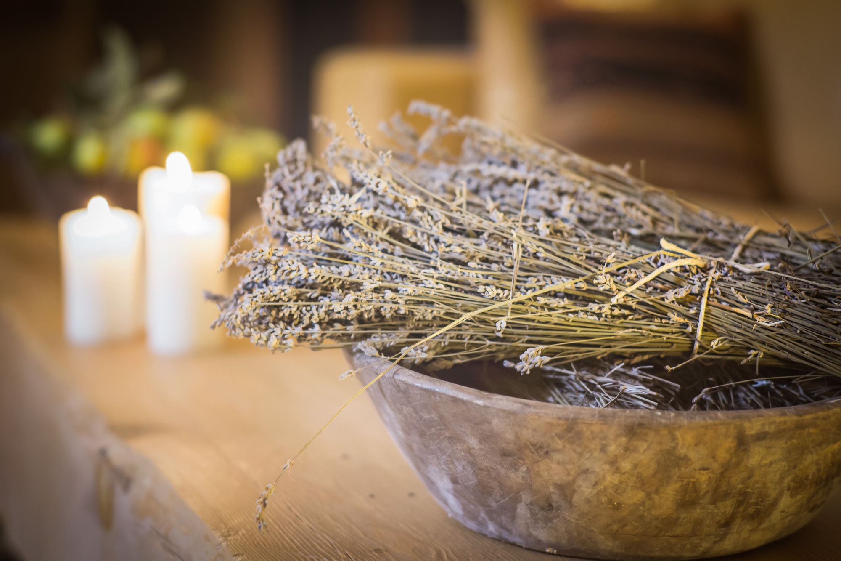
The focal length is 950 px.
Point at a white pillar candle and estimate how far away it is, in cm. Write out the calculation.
Location: (101, 272)
Opposite edges: (99, 196), (99, 343)
Apparent span = 343 − 196 = 147 px
Physical span ≈ 12.9 cm
Depth = focal length × physical span / apparent span = 950 × 12.9 / 147 = 83.4 cm
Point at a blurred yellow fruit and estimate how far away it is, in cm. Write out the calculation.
Location: (194, 129)
Opposite edges: (169, 133), (221, 124)
Apparent span = √((221 − 169)² + (133 − 124)²) = 53 px
Physical span ≈ 5.7 cm
Depth = focal length × physical span / apparent span = 950 × 5.7 / 53 = 102.2 cm
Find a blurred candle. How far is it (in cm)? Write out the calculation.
Location: (183, 280)
Opposite edges: (175, 353), (193, 205)
Apparent span = √((193 − 175)² + (353 − 205)²) = 149 px
Physical span ≈ 12.7 cm
Depth = focal length × physical span / apparent span = 950 × 12.7 / 149 = 81.0 cm
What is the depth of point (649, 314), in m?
0.546
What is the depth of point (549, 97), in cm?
135.5
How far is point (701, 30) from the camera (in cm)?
134.9
